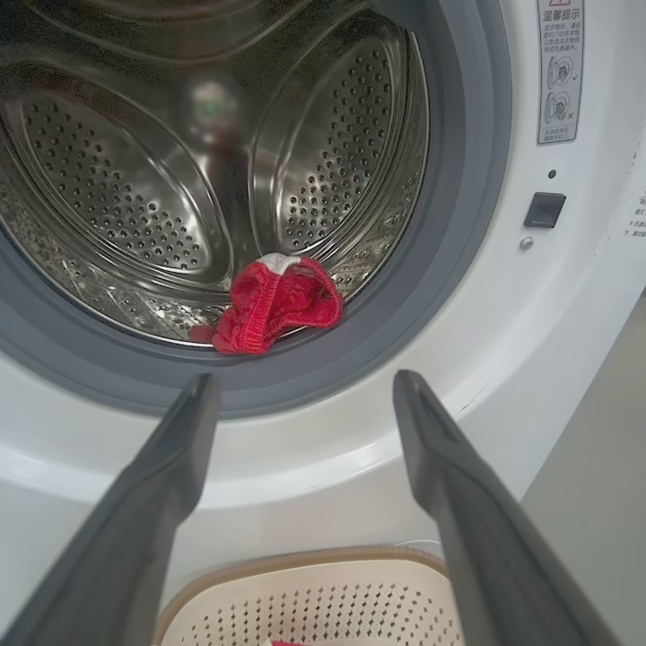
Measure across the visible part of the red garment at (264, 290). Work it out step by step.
True span ≈ 6.4 cm
Edge pixels: (253, 261), (282, 334)
Apparent span = sqrt((282 - 253)^2 + (334 - 261)^2) = 79 px
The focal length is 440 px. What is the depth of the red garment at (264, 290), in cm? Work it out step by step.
Distance from the camera = focal length * true span / apparent span = 440 * 6.4 / 79 = 35.6 cm
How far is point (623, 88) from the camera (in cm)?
22.9
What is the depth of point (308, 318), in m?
0.355
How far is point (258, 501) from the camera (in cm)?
35.7
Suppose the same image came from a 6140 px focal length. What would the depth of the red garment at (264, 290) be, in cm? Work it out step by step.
Distance from the camera = focal length * true span / apparent span = 6140 * 6.4 / 79 = 497.4 cm
